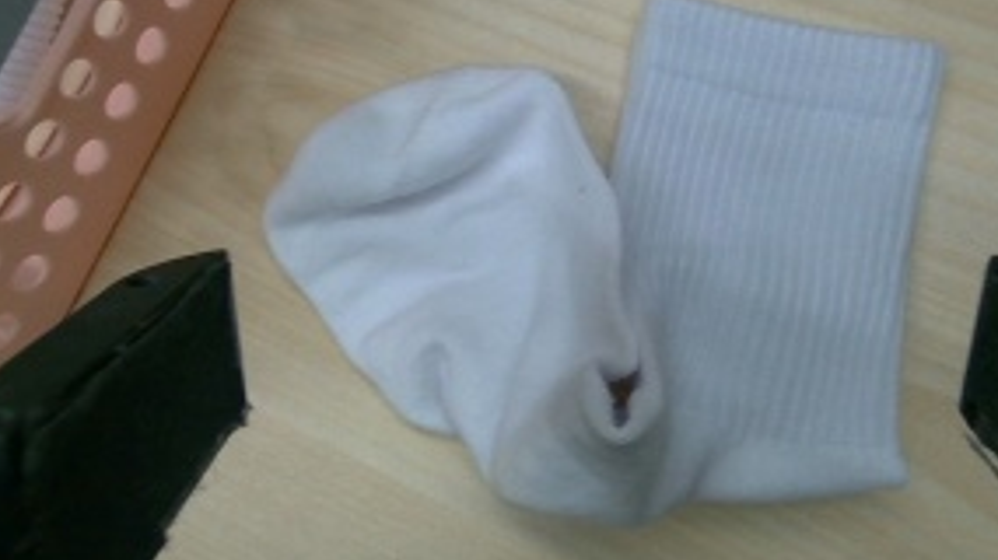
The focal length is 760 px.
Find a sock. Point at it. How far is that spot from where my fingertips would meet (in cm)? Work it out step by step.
Where the fingertips would meet: at (591, 274), depth: about 11.2 cm
Sock: at (775, 120), depth: about 18.6 cm
Ahead = object depth - fingertip depth = 18.6 - 11.2 = 7.4 cm
Right of the fingertips: about 5.1 cm
Down from the fingertips: about -3.3 cm
Distance = sqrt(ahead^2 + right^2 + down^2) = sqrt(7.4^2 + 5.1^2 + (-3.3)^2) = 9.6 cm
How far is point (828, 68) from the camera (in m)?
0.19
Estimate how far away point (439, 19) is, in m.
0.20
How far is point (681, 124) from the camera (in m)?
0.19
